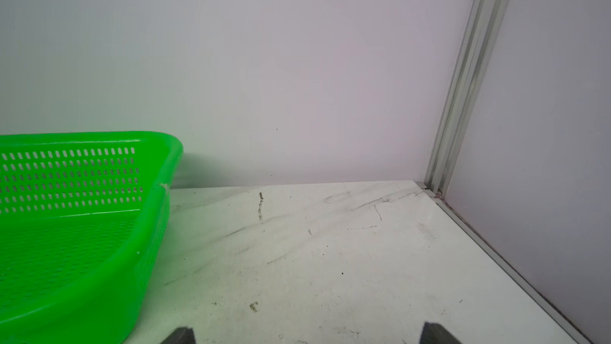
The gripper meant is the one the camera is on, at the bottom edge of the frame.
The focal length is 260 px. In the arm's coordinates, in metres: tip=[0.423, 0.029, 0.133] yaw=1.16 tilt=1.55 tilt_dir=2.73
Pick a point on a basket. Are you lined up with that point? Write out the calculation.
Basket: at (57, 205)
Going straight down, the gripper lands: below the image
Offset right in the image ≈ -0.307 m
Offset up in the image ≈ 0.222 m
Image right, in the arm's axes = (cos(yaw), sin(yaw)) = (cos(1.16), sin(1.16)) = (0.399, 0.917)
Image up, in the arm's axes = (-sin(yaw), cos(yaw)) = (-0.917, 0.399)
Move = offset right × image right + offset up × image up = -0.307 × (0.399, 0.917) + 0.222 × (-0.917, 0.399) = (-0.326, -0.193) m
Target = tip + move = (0.423, 0.029) + (-0.326, -0.193) = (0.097, -0.164) m
Distance to move = √((-0.326)² + (-0.193)²) = 0.379 m
Lined up (within 0.02 m)? 0.379 ≥ 0.02, so no
